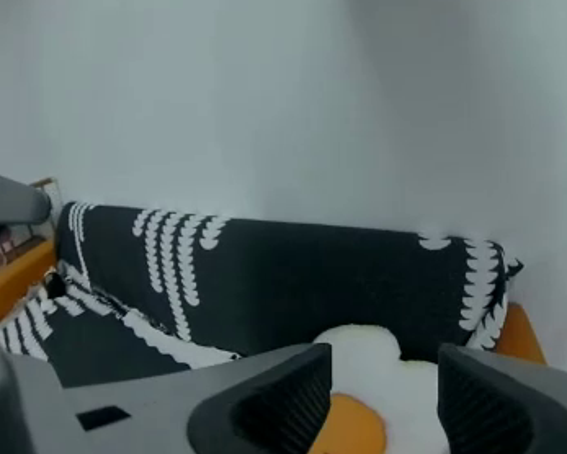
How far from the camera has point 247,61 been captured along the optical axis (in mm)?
381

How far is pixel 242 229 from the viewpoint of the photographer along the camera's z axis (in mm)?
474

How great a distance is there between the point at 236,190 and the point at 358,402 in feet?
1.328

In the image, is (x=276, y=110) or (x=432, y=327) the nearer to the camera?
(x=432, y=327)

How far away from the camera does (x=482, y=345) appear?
243 millimetres

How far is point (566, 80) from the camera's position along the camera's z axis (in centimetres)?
14.4

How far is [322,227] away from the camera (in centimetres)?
40.6

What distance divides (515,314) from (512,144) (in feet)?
0.918

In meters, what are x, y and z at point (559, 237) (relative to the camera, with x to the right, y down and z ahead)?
(0.398, 0.018, 0.214)

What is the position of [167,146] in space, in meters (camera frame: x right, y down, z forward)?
(-0.259, -0.169, 0.553)

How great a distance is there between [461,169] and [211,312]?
0.525 meters

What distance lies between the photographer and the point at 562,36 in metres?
0.125

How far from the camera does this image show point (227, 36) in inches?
15.10

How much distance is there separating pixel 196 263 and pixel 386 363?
15.40 inches

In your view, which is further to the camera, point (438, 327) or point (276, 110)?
point (276, 110)

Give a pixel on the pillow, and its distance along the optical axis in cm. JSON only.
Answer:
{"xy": [365, 448], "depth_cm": 24.0}

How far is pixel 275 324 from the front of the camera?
1.432 ft

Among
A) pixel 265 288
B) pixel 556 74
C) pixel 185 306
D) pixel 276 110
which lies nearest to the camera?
pixel 556 74
